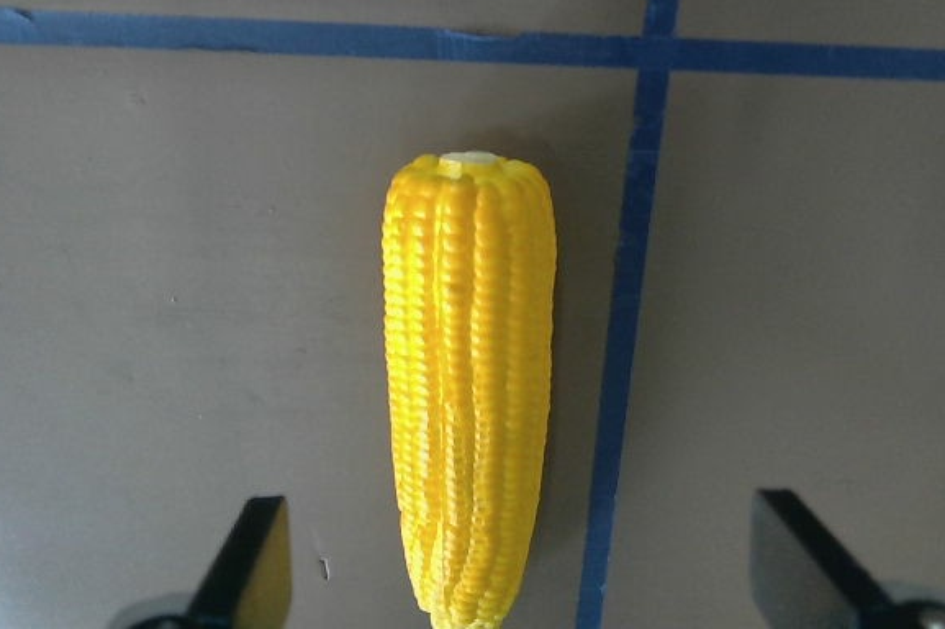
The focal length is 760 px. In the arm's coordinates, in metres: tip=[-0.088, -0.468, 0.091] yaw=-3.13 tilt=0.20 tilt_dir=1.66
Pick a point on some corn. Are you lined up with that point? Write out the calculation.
Corn: at (470, 231)
Going straight down, the gripper lands at: (496, 386)
Gap right in the picture ≈ -0.007 m
Gap up in the picture ≈ 0.045 m
Picture right, in the arm's axes = (cos(yaw), sin(yaw)) = (cos(-3.13), sin(-3.13)) = (-1.000, -0.012)
Picture up, in the arm's axes = (-sin(yaw), cos(yaw)) = (0.012, -1.000)
Move = gap right · picture right + gap up · picture up = -0.007 · (-1.000, -0.012) + 0.045 · (0.012, -1.000) = (0.008, -0.045) m
Target = tip + move = (-0.088, -0.468) + (0.008, -0.045) = (-0.080, -0.513) m
Length of the move = √(0.008² + (-0.045)²) = 0.046 m
Lined up (within 0.02 m)? 0.046 ≥ 0.02, so no
